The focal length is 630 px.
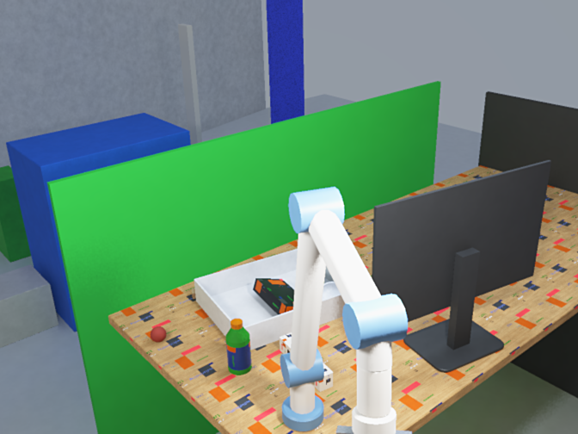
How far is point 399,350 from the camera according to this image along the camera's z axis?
1635 millimetres

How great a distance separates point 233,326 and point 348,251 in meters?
0.589

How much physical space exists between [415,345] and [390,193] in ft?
4.496

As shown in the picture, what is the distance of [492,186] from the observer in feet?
4.928

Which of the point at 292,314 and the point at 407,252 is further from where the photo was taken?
the point at 292,314

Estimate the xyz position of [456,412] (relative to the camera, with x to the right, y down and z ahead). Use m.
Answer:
(0.727, 0.851, 2.741)

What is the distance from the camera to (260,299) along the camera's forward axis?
6.143ft

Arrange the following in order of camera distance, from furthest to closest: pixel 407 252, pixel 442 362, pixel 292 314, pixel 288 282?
pixel 288 282
pixel 292 314
pixel 442 362
pixel 407 252

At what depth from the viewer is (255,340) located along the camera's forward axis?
165.0cm

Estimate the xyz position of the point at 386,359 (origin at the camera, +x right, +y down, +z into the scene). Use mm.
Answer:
(149, 218, 963)

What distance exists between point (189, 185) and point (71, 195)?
1.370ft

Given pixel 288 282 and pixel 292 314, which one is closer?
pixel 292 314

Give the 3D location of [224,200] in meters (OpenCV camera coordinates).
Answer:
(-0.238, -0.061, 2.303)

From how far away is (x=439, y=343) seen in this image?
164.4cm

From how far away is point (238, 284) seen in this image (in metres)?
1.930

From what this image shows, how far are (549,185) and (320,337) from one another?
142.7 centimetres

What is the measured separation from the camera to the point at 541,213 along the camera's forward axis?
1633 mm

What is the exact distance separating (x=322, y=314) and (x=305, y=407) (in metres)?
0.395

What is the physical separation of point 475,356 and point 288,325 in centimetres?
48.5

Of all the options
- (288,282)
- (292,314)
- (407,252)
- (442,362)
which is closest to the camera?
(407,252)

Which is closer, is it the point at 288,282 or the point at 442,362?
the point at 442,362

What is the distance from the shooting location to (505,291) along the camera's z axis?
188.1cm

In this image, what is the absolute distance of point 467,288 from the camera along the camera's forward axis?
155.2 centimetres
